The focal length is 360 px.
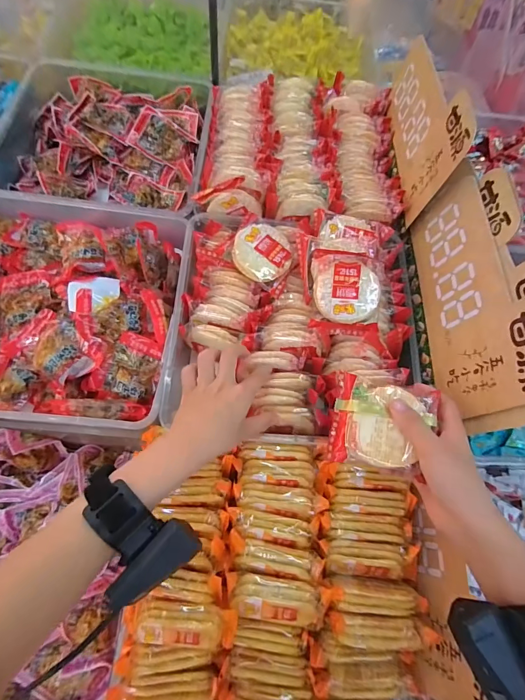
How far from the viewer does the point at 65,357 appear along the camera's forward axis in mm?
437

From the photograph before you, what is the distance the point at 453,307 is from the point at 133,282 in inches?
16.16

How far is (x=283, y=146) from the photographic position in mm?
578

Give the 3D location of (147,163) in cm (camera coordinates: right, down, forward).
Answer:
(-18.4, -29.8, 58.3)

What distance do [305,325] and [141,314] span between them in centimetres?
21.2

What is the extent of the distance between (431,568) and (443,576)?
0.02 metres

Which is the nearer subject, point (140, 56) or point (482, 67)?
point (140, 56)

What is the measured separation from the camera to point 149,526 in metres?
0.29

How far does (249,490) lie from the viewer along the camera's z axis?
388 millimetres

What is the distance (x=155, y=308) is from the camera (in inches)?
17.62

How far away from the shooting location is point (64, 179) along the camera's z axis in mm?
542

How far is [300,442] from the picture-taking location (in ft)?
1.32

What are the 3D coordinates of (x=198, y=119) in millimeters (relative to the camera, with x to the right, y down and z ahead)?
(-103, -371, 587)

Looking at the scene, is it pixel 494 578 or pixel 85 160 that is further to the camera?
pixel 85 160

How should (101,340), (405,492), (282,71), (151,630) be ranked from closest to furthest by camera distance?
(151,630), (405,492), (101,340), (282,71)

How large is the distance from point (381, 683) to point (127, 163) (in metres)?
0.74

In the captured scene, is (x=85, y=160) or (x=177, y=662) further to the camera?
(x=85, y=160)

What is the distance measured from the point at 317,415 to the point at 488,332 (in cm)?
19.7

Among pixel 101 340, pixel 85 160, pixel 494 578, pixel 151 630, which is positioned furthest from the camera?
pixel 85 160

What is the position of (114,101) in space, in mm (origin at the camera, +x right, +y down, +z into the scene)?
(-246, -414, 608)

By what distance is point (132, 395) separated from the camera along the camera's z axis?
1.433ft

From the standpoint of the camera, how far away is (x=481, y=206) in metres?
0.41

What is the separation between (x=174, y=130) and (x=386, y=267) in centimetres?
40.3
